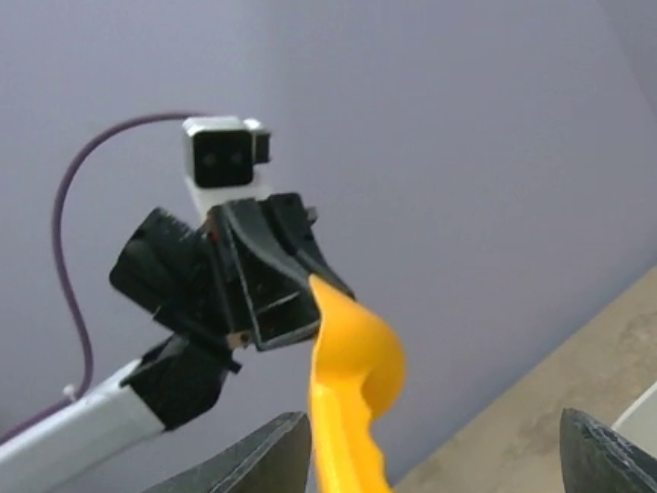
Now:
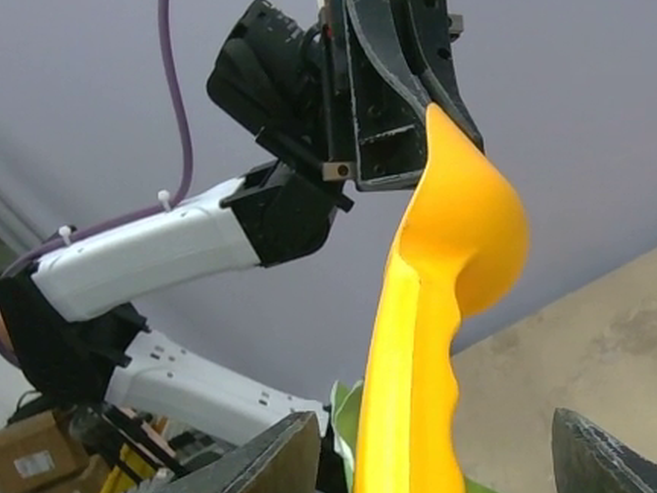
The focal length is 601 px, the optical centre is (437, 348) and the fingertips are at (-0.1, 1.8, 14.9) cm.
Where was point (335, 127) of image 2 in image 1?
[231, 305]
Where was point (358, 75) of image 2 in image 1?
[244, 264]
